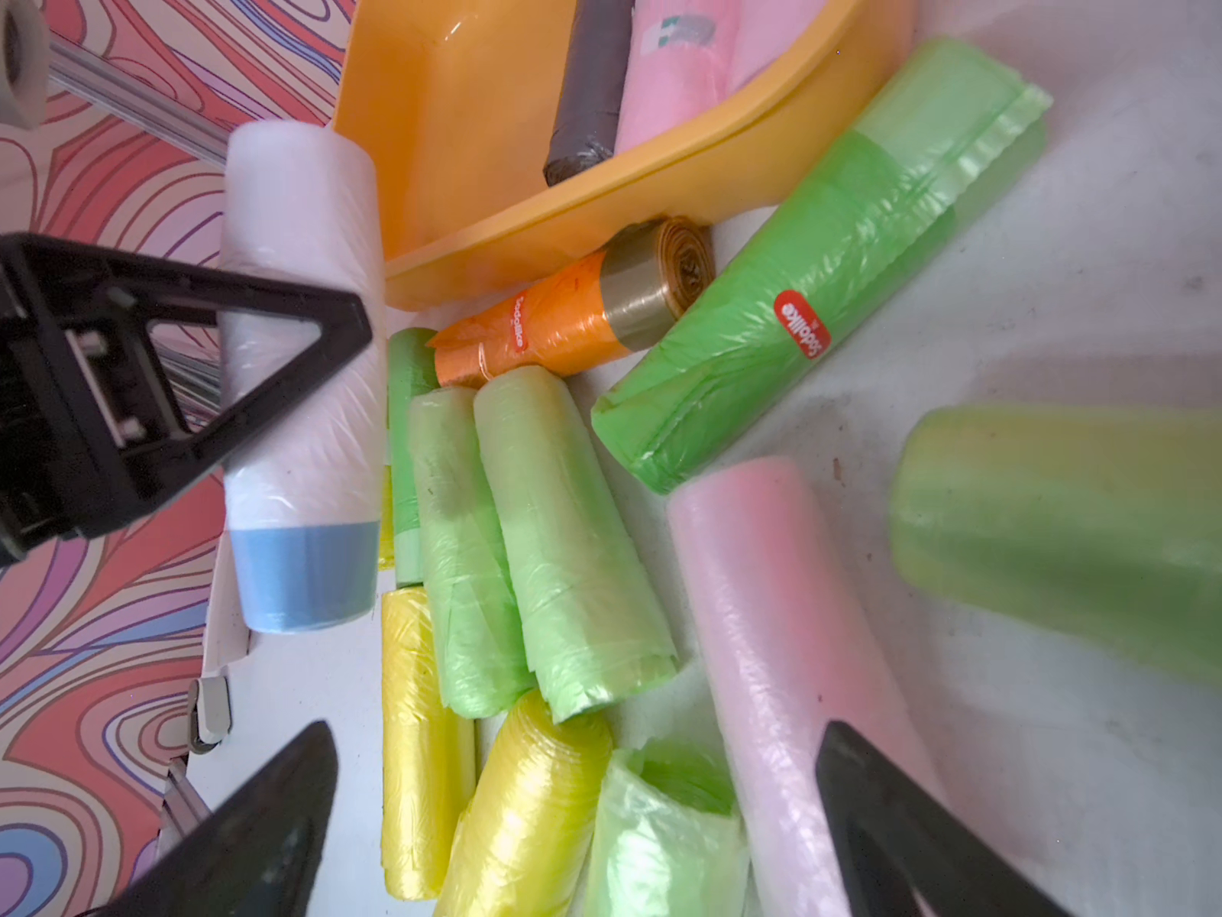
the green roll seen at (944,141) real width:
4.2 cm
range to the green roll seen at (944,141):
13.6 cm
